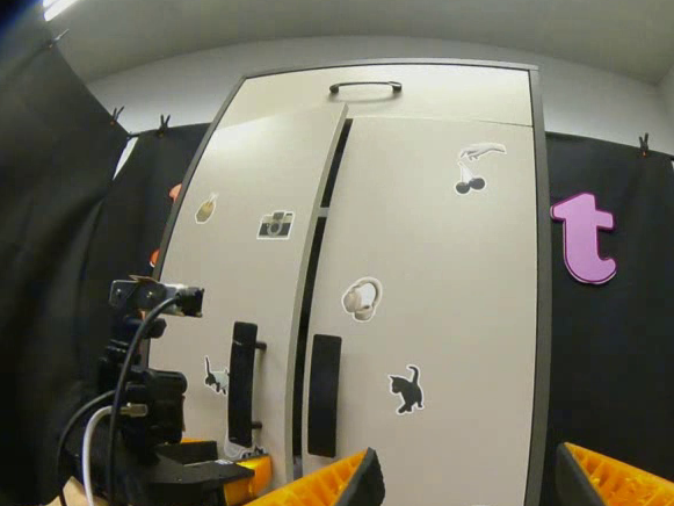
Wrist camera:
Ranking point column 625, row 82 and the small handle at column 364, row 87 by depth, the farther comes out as point column 625, row 82.
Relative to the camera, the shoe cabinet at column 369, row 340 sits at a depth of 0.39 meters.
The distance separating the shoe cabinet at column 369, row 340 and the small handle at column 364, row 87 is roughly 0.44 meters.
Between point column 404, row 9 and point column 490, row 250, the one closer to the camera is point column 490, row 250.
